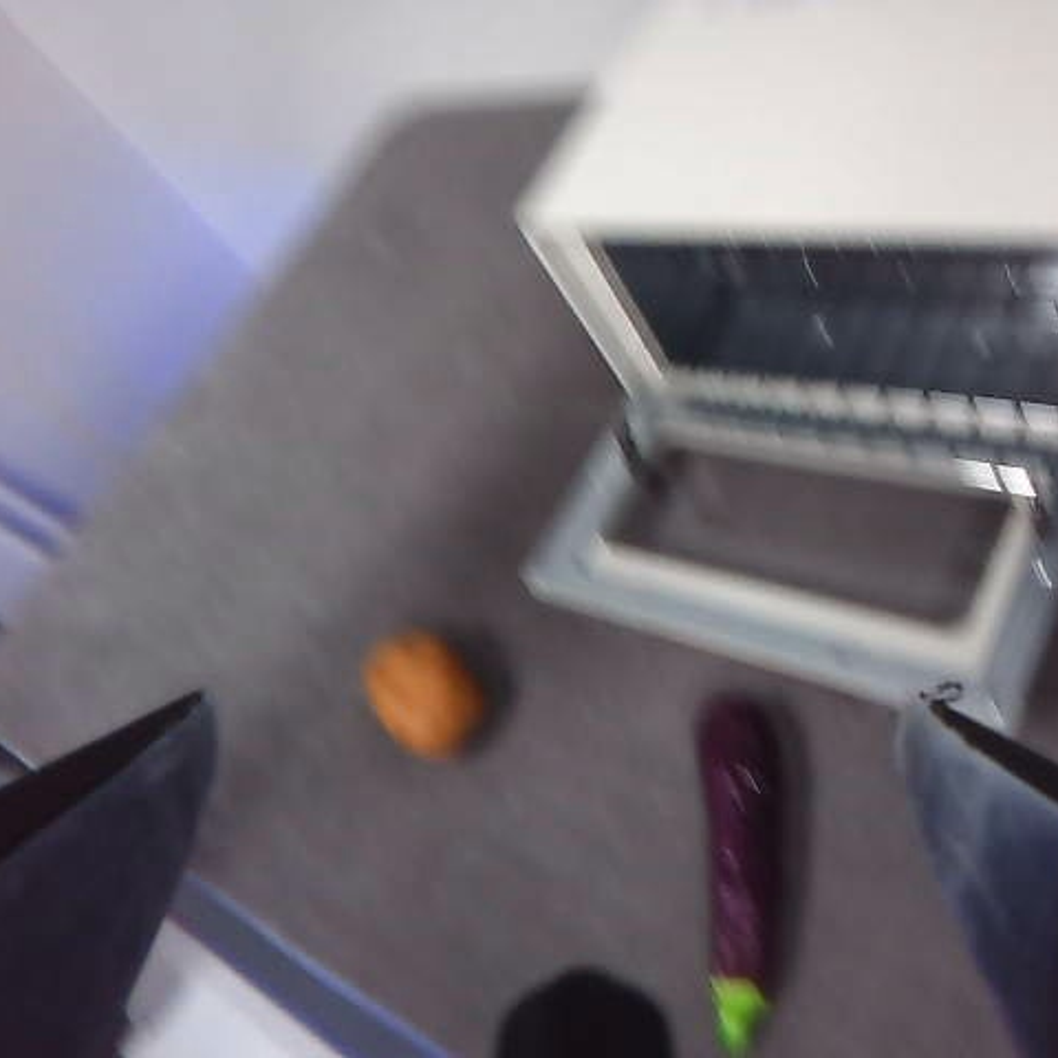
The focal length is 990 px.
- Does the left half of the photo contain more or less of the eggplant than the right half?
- Less.
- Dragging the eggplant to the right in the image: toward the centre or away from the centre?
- Away from the centre.
